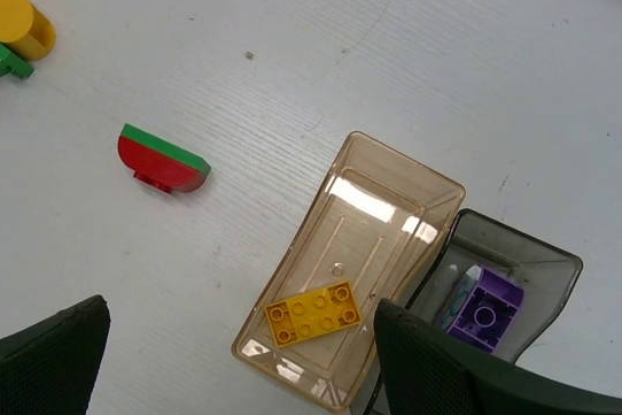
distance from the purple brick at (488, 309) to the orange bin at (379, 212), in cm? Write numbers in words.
Ten centimetres.
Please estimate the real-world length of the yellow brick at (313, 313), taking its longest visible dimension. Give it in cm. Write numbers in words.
Six centimetres.
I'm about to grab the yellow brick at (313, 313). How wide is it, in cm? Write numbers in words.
Three centimetres.
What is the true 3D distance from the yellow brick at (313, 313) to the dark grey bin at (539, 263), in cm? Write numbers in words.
Sixteen centimetres.
